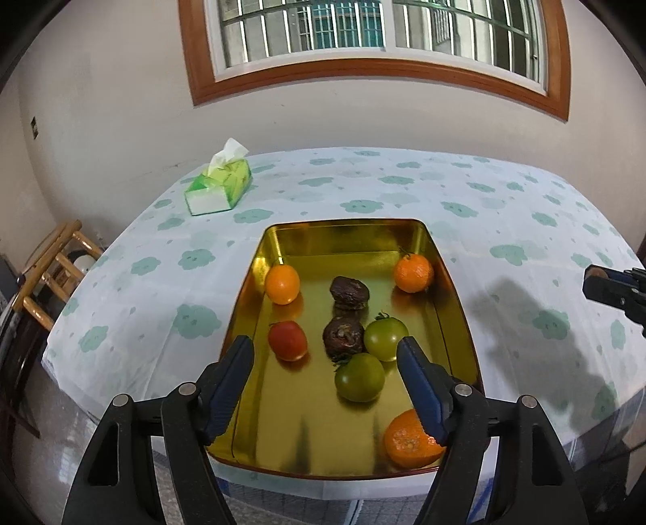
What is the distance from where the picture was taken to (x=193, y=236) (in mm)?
365

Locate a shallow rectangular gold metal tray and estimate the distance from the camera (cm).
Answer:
[259,275], 23.9 cm

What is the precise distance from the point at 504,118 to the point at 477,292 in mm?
839

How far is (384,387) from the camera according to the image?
177 mm

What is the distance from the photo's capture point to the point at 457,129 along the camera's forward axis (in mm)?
674

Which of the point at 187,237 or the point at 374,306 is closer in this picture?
the point at 374,306

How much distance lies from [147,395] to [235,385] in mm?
181

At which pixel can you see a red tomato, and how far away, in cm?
(288, 340), 18.9 cm

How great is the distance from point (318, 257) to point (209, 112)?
87.4 cm

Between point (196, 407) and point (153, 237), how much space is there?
438 millimetres

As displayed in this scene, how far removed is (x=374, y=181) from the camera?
44.3 cm

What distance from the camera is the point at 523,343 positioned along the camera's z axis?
180 millimetres

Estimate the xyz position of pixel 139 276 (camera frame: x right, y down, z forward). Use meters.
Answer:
(-0.283, 0.005, 0.305)

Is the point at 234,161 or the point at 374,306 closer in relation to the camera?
the point at 374,306

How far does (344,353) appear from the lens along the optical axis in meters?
0.189

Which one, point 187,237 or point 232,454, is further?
point 187,237

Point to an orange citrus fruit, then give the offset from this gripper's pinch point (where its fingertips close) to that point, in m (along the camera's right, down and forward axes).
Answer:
[282, 284], offset (-0.039, -0.025, 0.099)

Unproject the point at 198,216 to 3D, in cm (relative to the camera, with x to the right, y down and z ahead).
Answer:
(-23.5, -10.6, 41.4)

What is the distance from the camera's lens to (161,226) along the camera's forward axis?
41.1cm

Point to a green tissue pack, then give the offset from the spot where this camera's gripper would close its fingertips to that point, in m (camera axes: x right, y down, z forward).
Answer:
(218, 186), offset (-0.182, -0.186, 0.254)

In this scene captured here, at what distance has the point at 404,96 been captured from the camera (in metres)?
0.640
